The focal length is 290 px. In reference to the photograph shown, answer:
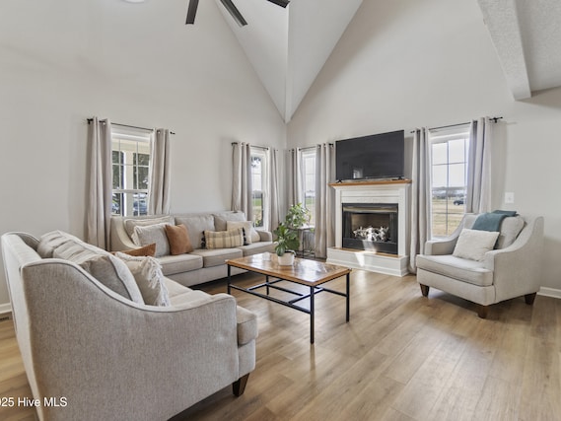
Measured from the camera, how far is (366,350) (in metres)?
2.24

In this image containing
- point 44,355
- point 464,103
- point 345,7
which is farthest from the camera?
point 345,7

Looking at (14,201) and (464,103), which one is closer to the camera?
(14,201)

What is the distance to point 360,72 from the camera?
16.5ft

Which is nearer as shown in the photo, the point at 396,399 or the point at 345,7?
the point at 396,399

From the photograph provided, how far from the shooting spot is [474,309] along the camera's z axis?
2.99 meters

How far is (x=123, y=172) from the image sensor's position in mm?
4174

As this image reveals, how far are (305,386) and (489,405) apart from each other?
1.06 metres

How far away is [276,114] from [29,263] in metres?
5.49

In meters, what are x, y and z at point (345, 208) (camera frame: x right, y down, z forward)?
(1.16, -0.04, 5.13)

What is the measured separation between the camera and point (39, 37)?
3.38m

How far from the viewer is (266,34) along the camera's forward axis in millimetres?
4800

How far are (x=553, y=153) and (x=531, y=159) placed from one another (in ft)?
0.68

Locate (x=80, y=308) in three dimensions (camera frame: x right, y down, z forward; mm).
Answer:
(-766, 374, 1158)

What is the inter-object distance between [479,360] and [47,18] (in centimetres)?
539

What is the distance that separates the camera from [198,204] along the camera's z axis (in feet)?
15.9

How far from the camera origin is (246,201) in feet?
17.5

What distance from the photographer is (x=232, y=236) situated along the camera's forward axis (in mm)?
4312

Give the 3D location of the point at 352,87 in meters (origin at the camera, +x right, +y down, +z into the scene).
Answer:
(1.29, -2.20, 5.14)

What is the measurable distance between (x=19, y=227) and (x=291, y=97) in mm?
4516

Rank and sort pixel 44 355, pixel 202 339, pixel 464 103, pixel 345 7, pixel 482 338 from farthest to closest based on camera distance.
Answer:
pixel 345 7 → pixel 464 103 → pixel 482 338 → pixel 202 339 → pixel 44 355

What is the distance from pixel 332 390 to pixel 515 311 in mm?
2419
